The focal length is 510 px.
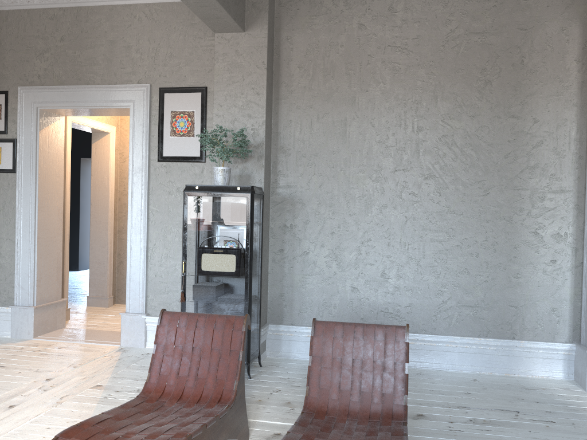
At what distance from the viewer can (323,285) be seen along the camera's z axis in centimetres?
438

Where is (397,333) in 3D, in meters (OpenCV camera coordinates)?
(0.42, 0.58, 2.58)

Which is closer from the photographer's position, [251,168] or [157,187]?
[251,168]

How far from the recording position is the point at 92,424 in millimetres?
2116

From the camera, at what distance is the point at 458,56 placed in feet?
13.7

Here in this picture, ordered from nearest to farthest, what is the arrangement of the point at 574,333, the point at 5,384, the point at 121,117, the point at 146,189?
the point at 5,384 < the point at 574,333 < the point at 146,189 < the point at 121,117

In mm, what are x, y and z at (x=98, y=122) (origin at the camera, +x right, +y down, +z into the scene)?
(-2614, -1173, 6129)

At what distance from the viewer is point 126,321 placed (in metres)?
4.65

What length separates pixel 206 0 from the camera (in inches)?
143

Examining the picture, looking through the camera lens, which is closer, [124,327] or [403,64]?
[403,64]

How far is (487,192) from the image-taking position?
163 inches

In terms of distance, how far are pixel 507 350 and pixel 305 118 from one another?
254 cm

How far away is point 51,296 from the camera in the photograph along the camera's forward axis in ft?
16.6

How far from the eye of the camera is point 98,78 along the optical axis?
15.5 ft

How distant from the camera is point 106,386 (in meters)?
3.61

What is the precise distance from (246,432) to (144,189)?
2.62 metres

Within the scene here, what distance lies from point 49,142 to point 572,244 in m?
4.84

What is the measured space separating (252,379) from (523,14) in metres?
3.58

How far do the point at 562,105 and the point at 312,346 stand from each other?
9.50 ft

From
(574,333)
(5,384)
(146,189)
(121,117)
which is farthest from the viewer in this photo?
(121,117)

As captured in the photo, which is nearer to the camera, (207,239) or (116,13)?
(207,239)

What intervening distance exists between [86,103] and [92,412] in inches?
113

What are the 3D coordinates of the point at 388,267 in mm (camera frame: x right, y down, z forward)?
(615, 404, 4281)
